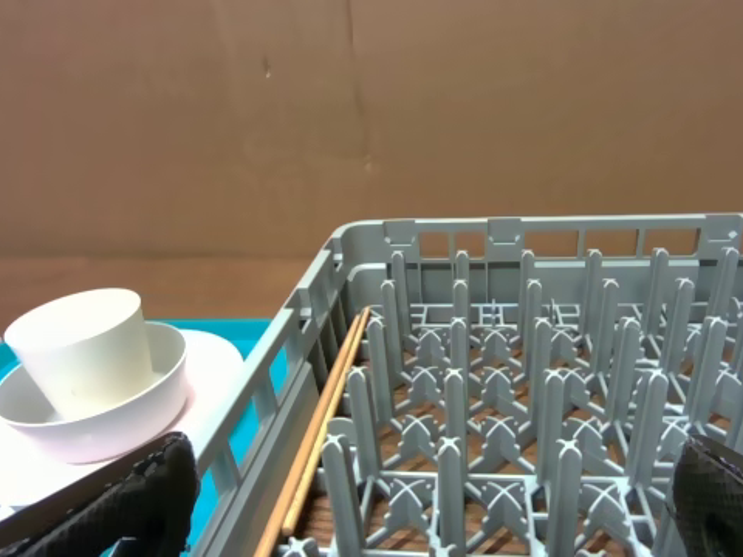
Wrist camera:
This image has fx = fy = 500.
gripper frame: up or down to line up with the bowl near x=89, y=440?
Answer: down
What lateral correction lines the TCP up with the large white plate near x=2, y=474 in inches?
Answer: left: 10.8
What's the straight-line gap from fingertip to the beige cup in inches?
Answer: 11.9
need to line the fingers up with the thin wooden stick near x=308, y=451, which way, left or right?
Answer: left
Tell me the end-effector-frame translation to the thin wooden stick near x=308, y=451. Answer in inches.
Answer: left: 3.1, down: 6.1 and forward: 6.4
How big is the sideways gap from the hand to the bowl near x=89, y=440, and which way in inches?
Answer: left: 8.6
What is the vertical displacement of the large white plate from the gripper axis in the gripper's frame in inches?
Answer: down: 6.9
